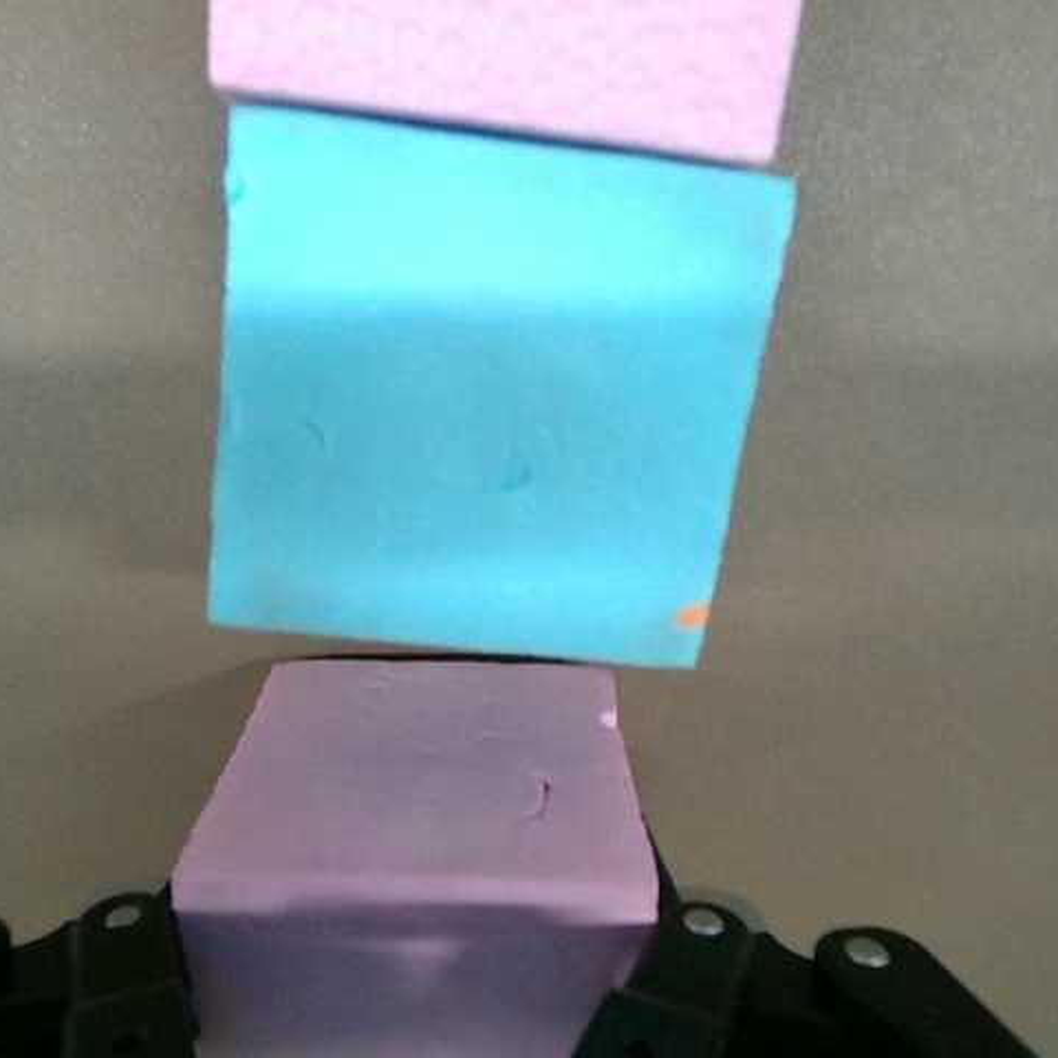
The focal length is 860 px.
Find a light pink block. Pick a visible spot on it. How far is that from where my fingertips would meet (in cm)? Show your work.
Where the fingertips would meet: at (436, 861), depth ~ 16.4 cm
Light pink block: at (406, 851), depth ~ 11.0 cm
Ahead = object depth - fingertip depth = 11.0 - 16.4 = -5.4 cm
Right of the fingertips ~ 0.0 cm
Down from the fingertips ~ -2.2 cm
Straight-line distance = sqrt(ahead**2 + right**2 + down**2) = sqrt((-5.4)**2 + 0.0**2 + (-2.2)**2) = 5.8 cm
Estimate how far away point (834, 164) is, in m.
0.14
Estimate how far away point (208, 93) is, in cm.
13.6
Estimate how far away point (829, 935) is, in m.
0.11
